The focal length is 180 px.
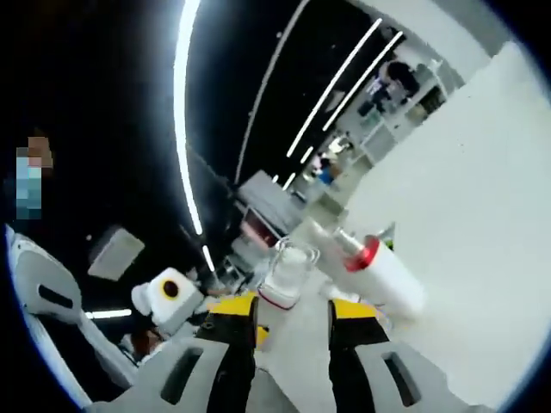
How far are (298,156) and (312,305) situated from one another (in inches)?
210.06

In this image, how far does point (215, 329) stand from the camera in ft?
0.22

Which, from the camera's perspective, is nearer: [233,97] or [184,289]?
[184,289]

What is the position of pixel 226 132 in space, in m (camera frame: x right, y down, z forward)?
(-1.103, -1.531, 2.992)

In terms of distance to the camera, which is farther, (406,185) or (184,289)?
(406,185)

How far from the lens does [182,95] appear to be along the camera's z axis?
1330 mm

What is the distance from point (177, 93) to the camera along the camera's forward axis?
126.8 centimetres

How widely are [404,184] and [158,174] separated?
2920mm

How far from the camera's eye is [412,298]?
5.89 inches

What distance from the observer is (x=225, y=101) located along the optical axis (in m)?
2.38

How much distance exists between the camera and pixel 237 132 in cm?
322.2

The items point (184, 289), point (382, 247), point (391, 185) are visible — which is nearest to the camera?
point (382, 247)

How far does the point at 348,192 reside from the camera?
113.91 inches

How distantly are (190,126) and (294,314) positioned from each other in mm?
2832

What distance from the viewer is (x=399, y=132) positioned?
173.9cm

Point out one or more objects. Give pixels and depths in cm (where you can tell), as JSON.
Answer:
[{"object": "red collar", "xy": [368, 253], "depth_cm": 15.5}, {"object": "bottle", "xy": [287, 274]}]

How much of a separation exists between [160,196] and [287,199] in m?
3.13

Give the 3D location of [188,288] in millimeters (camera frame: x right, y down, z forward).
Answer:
(-129, 97, 200)
